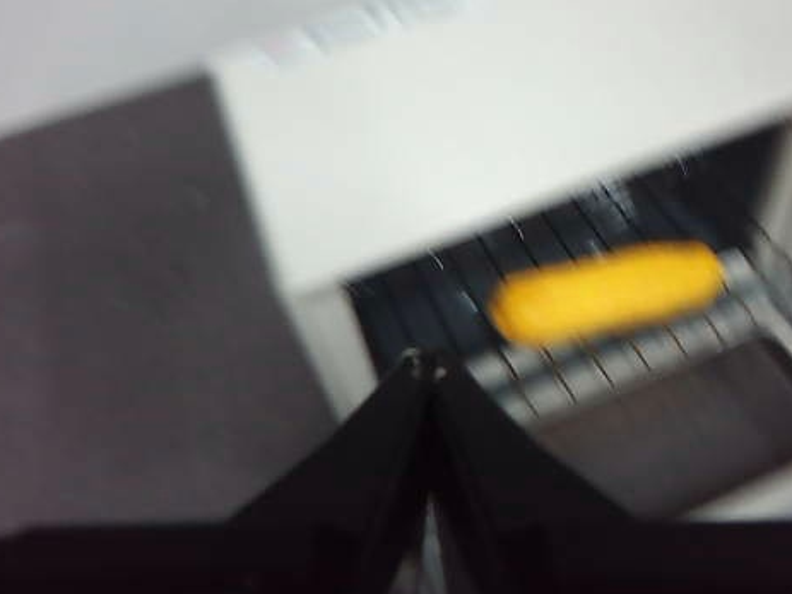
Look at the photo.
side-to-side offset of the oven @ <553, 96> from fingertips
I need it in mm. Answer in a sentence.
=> Centering the tool tip on the oven @ <553, 96> calls for a sideways translation of 63 mm right.
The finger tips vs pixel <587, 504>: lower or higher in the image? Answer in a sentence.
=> The finger tips are higher in the image.
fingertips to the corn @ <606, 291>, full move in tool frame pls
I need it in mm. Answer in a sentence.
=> In the end effector's own frame, reaching the corn @ <606, 291> takes a move of 102 mm right, 128 mm down and 304 mm forward.
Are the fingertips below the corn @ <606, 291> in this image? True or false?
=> True.
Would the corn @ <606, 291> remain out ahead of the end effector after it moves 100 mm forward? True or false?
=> true
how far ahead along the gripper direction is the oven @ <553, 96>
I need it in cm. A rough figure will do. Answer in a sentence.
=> The approach-axis offset between the TCP and the oven @ <553, 96> is 29 cm.
